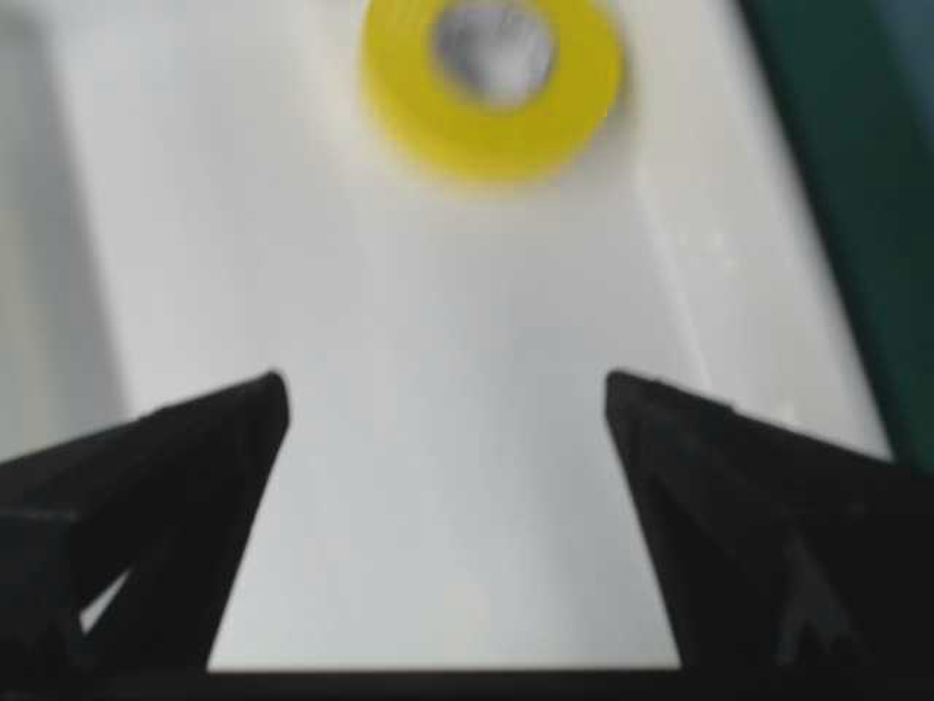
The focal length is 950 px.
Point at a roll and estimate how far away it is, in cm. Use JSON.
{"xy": [495, 81], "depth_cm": 27.8}
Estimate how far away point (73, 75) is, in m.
0.264
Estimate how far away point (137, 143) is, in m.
0.263
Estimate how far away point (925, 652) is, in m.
0.078
